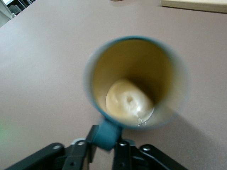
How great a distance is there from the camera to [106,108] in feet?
0.545

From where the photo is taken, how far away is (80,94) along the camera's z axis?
271 millimetres

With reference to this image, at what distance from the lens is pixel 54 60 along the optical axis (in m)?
0.385

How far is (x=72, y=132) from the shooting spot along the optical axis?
0.229 meters

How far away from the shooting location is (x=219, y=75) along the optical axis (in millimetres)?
190

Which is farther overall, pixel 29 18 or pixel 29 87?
pixel 29 18

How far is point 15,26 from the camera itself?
749 millimetres

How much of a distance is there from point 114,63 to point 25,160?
0.389 feet

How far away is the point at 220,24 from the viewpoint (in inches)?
9.37

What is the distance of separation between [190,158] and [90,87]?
0.450 ft

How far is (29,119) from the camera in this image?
287 mm

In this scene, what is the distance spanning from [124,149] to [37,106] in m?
0.259

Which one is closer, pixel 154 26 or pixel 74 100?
pixel 74 100

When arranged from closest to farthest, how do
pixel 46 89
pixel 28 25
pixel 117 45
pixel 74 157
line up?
pixel 74 157 → pixel 117 45 → pixel 46 89 → pixel 28 25

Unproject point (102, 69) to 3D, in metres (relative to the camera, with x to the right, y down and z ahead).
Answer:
(-0.014, -0.019, 0.157)

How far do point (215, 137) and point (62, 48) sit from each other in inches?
15.86

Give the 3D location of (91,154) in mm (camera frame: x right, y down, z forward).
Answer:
(-22, 68, 135)
